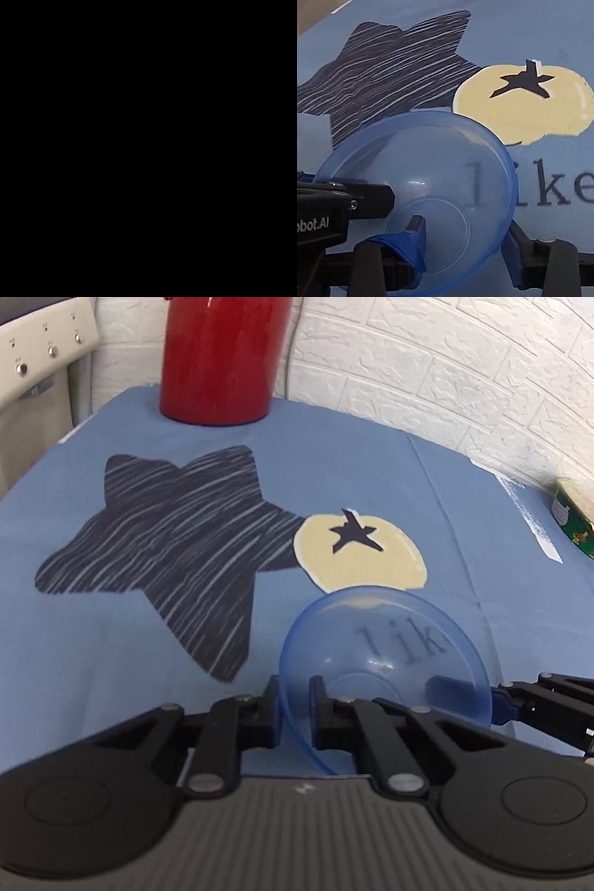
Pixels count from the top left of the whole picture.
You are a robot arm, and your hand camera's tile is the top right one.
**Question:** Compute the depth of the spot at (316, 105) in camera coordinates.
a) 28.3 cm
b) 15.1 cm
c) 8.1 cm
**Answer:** a

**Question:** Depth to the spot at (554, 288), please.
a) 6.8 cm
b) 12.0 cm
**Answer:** a

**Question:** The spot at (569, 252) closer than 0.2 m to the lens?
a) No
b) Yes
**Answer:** b

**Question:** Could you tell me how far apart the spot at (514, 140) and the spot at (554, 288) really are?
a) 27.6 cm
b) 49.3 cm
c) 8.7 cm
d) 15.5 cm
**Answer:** d

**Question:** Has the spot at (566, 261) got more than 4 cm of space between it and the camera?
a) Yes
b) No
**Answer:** a

